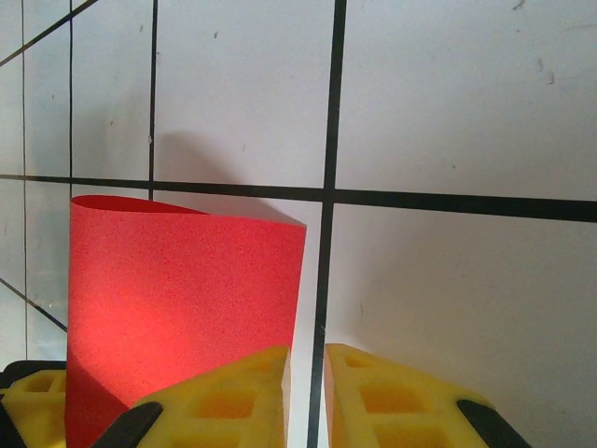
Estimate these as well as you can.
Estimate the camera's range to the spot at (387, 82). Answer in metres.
About 0.093 metres

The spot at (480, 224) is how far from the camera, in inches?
About 3.2 inches

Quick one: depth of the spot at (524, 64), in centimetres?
About 7.4 centimetres

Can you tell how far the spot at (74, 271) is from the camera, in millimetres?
About 127 millimetres

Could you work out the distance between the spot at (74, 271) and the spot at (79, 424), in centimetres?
About 5.5 centimetres

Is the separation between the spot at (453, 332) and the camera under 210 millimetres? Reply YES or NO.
YES

